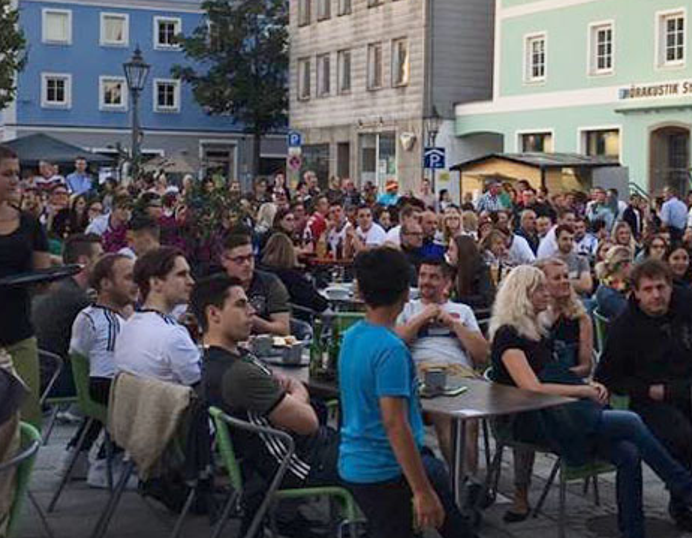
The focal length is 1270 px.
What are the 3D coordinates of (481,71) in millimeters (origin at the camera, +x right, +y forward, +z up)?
(4219, 39149, 6158)

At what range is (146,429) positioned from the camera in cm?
560

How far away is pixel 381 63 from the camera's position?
40938mm

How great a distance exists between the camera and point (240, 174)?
53276 mm

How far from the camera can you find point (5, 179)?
6.09 m

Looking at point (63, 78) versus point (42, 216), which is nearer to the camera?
point (42, 216)

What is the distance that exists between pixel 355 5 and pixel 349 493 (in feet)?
127

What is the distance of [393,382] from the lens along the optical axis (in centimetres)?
422

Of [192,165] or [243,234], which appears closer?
[243,234]

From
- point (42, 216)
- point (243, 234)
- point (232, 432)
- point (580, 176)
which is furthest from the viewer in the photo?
point (580, 176)

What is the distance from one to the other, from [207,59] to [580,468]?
46015mm

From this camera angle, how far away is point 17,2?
50127 millimetres

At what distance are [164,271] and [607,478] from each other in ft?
10.1

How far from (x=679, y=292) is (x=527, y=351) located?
3.11 feet

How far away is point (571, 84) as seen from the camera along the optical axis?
33.0 metres

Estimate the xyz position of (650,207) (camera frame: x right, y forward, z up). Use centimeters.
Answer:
(566, 2327, 113)

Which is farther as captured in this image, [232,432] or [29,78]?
[29,78]

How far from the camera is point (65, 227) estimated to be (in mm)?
17125

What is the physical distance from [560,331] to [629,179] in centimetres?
2420

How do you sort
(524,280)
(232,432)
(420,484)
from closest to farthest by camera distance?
(420,484)
(232,432)
(524,280)

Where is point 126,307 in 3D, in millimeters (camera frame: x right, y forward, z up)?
(-1298, 7703, -226)

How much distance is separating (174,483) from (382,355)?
2584 mm

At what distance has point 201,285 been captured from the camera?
229 inches
